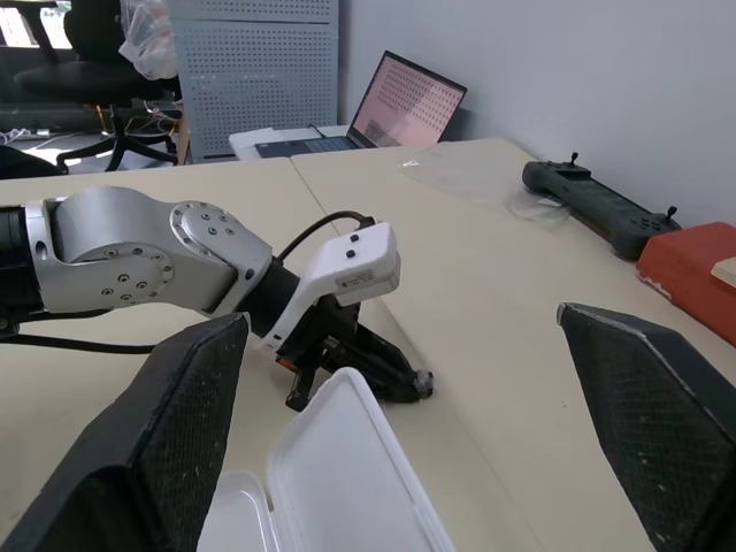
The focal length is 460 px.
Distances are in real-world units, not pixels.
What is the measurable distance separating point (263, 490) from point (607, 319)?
0.251 m

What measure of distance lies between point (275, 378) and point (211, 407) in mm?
270

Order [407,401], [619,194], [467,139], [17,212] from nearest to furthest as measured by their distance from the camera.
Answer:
[17,212] < [407,401] < [619,194] < [467,139]

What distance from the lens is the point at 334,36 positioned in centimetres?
127.3

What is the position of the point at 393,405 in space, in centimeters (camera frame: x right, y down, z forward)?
(2.4, 9.6, 33.5)

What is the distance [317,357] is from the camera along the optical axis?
1.014 feet

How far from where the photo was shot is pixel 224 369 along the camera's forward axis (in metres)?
0.088

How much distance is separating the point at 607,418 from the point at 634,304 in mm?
449

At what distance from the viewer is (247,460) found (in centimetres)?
28.8

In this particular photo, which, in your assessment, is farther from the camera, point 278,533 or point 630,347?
point 278,533

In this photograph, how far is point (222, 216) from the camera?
0.290m

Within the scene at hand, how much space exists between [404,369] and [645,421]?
0.872ft

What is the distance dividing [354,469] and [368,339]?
113mm

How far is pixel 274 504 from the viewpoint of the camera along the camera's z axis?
265 mm

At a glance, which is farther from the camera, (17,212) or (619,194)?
(619,194)

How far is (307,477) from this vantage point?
250 mm

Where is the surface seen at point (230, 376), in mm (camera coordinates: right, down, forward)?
(-26, 20, 91)

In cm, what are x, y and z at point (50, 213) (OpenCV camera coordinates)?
(-16.2, -3.3, 23.4)

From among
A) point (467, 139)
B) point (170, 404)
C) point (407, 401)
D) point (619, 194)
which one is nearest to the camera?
point (170, 404)

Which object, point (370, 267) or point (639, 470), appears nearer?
point (639, 470)

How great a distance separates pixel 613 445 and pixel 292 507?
21.6 cm

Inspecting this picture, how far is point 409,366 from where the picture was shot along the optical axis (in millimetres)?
343

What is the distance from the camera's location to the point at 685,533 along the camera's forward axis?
64mm
